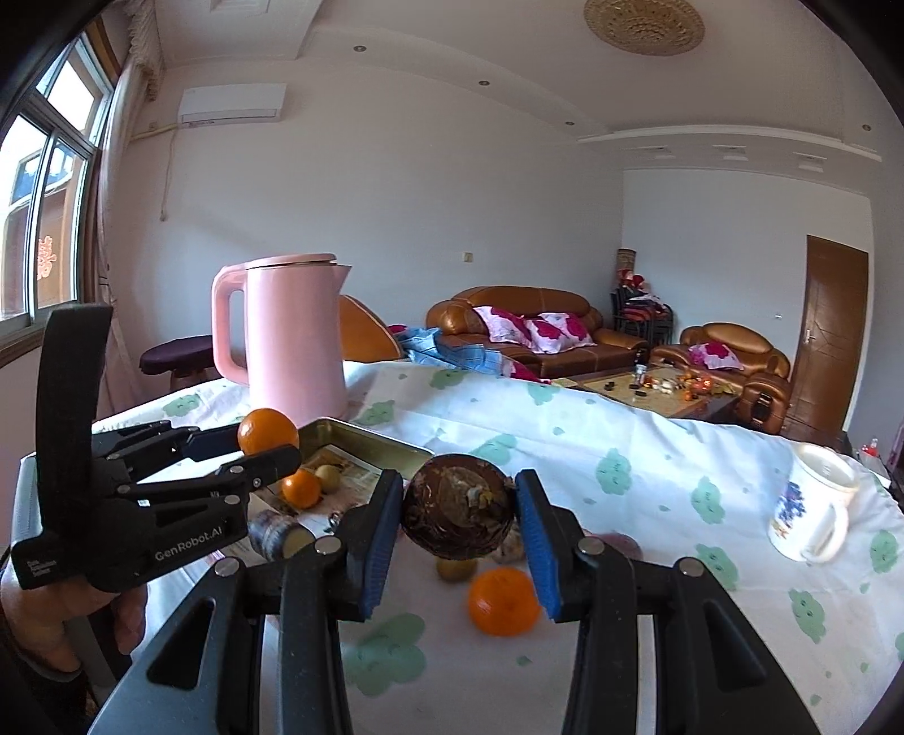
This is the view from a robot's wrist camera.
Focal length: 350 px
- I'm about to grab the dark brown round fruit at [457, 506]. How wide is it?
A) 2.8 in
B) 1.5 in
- B) 1.5 in
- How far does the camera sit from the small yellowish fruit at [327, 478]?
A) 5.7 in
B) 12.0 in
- B) 12.0 in
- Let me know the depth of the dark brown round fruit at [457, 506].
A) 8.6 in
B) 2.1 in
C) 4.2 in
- C) 4.2 in
